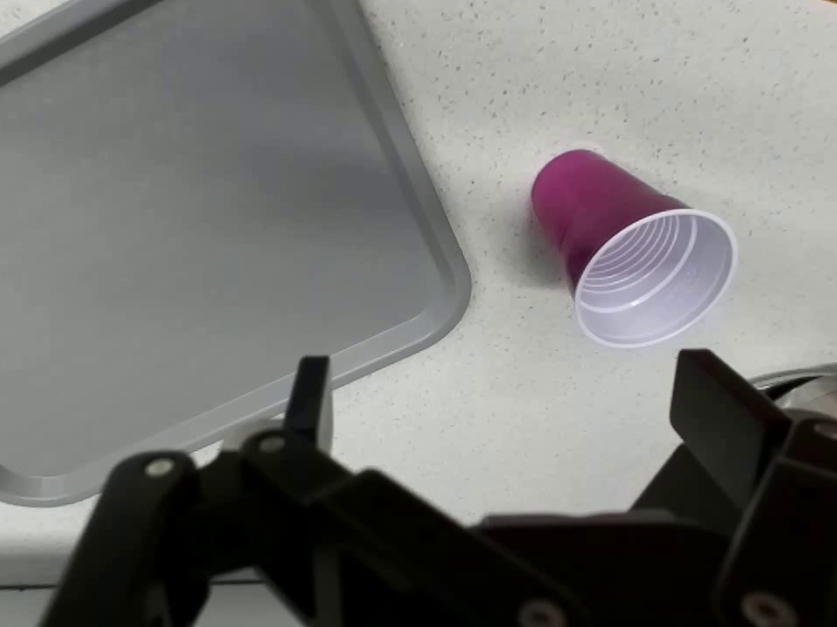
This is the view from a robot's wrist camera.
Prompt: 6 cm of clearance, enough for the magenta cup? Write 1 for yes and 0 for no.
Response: 0

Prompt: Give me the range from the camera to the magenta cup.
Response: Looking through the camera, the magenta cup is about 39.5 cm away.

